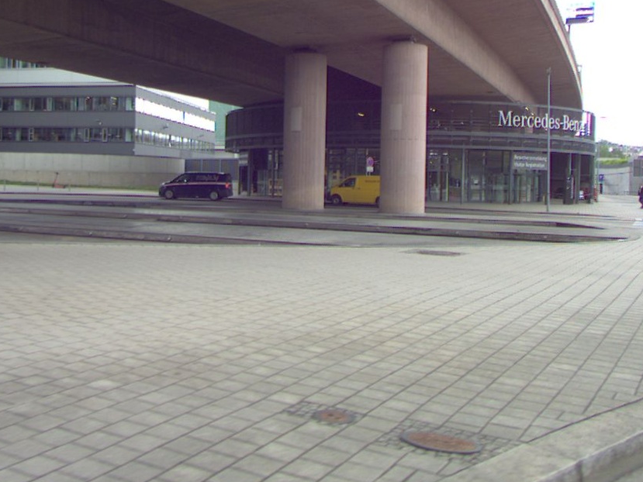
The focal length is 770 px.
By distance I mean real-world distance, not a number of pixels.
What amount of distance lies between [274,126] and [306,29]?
27.2 metres

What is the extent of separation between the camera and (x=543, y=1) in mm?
40469

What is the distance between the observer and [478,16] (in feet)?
140

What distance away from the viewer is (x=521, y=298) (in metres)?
8.66

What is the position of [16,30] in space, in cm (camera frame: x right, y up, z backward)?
(-1383, 919, -3305)

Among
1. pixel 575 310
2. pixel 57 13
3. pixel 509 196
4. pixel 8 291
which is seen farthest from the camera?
pixel 509 196

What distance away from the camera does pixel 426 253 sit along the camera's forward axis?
1312 cm

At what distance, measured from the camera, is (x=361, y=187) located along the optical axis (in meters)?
49.3

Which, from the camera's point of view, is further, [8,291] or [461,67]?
[461,67]

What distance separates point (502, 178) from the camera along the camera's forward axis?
203 ft

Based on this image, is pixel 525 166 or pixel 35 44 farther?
pixel 525 166

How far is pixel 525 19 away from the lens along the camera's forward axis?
146 feet

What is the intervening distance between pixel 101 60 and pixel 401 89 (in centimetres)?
1779

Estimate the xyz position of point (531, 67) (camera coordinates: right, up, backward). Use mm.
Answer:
(16147, 13121, -61699)

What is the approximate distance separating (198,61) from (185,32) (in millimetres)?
2134

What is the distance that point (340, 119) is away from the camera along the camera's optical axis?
57.2m

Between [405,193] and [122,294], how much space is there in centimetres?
2761

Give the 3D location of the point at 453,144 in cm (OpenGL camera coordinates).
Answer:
(928, 670, -5634)

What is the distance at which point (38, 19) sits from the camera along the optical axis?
32.1 meters

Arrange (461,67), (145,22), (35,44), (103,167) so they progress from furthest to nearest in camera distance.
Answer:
(103,167) > (461,67) > (145,22) > (35,44)

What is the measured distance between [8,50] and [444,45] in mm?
22140

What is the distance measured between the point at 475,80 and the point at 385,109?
1840cm

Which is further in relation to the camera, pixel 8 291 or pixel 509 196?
pixel 509 196
